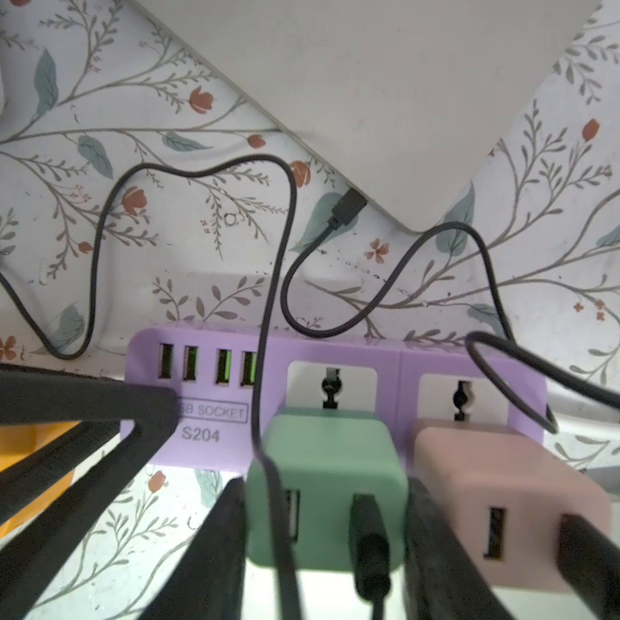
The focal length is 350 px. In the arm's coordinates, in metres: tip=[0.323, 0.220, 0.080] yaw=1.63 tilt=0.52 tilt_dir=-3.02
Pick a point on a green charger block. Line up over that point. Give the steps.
Green charger block: at (334, 455)
Spot straight below the gripper: (326, 501)
Error right in the image ≈ 0.003 m
Error up in the image ≈ 0.015 m
Image right, in the arm's axes = (cos(yaw), sin(yaw)) = (cos(1.63), sin(1.63)) = (-0.059, 0.998)
Image up, in the arm's axes = (-sin(yaw), cos(yaw)) = (-0.998, -0.059)
Move = error right × image right + error up × image up = 0.003 × (-0.059, 0.998) + 0.015 × (-0.998, -0.059) = (-0.015, 0.002) m
Goal = tip + move = (0.323, 0.220) + (-0.015, 0.002) = (0.308, 0.222) m
Distance to move = √((-0.015)² + 0.002²) = 0.015 m
Already lined up (within 0.02 m)? 0.015 < 0.02, so yes
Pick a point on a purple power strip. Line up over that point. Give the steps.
Purple power strip: at (210, 442)
Spot straight below the gripper: (326, 501)
Error right in the image ≈ -0.044 m
Error up in the image ≈ 0.005 m
Image right, in the arm's axes = (cos(yaw), sin(yaw)) = (cos(1.63), sin(1.63)) = (-0.059, 0.998)
Image up, in the arm's axes = (-sin(yaw), cos(yaw)) = (-0.998, -0.059)
Move = error right × image right + error up × image up = -0.044 × (-0.059, 0.998) + 0.005 × (-0.998, -0.059) = (-0.002, -0.044) m
Goal = tip + move = (0.323, 0.220) + (-0.002, -0.044) = (0.321, 0.176) m
Distance to move = √((-0.002)² + (-0.044)²) = 0.044 m
Already lined up (within 0.02 m)? 0.044 ≥ 0.02, so no
